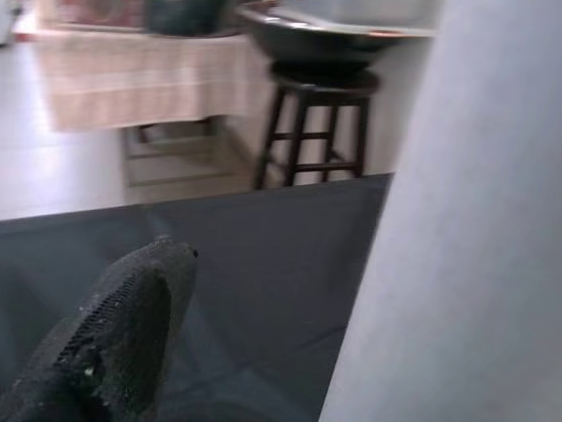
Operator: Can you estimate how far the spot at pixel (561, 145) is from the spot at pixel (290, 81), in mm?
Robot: About 922 mm
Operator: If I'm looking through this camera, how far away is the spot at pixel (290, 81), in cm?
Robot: About 91.1 cm
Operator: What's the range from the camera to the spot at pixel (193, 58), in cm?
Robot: About 95.7 cm
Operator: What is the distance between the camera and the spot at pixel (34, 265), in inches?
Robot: About 10.8 in
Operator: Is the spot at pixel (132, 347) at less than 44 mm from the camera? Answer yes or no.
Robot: No
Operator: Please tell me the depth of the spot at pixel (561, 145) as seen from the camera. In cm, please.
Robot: About 3.6 cm
